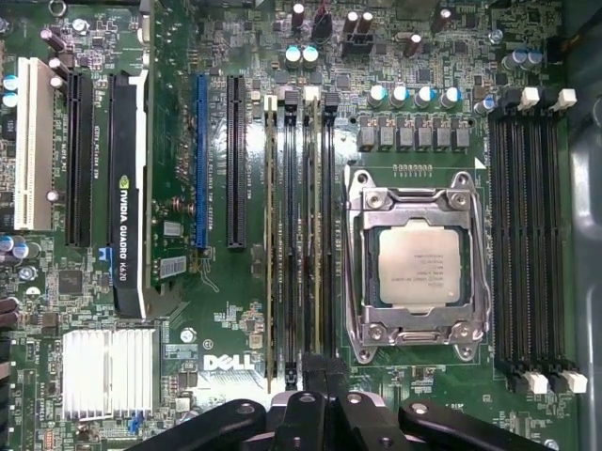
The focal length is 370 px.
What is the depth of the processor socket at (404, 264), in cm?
19.9
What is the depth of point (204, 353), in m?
0.195
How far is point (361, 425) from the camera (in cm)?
9.3
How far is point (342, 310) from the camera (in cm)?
19.8
